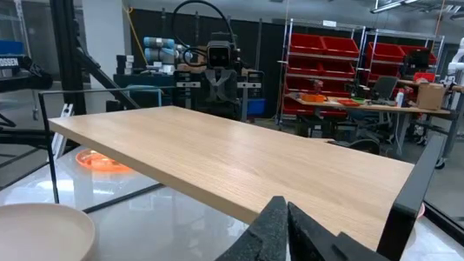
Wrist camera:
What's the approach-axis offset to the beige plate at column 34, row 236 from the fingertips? around 7.9 inches
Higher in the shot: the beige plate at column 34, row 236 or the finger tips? the finger tips
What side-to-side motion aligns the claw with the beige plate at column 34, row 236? 11.5 inches to the left
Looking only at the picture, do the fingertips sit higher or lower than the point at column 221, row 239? higher
